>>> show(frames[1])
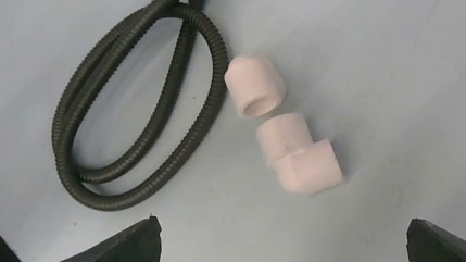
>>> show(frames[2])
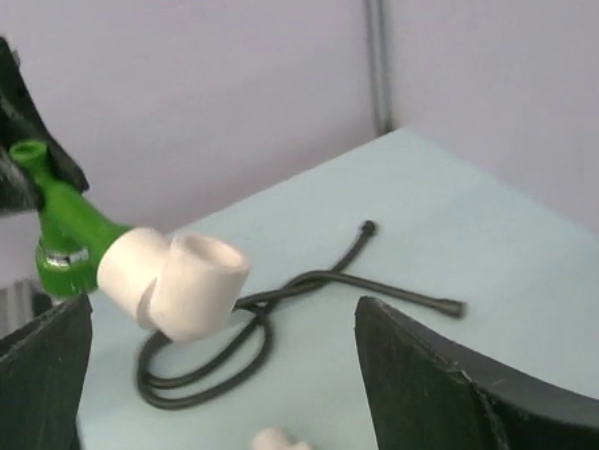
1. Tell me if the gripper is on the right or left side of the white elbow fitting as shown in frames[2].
right
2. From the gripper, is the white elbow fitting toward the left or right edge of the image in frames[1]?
right
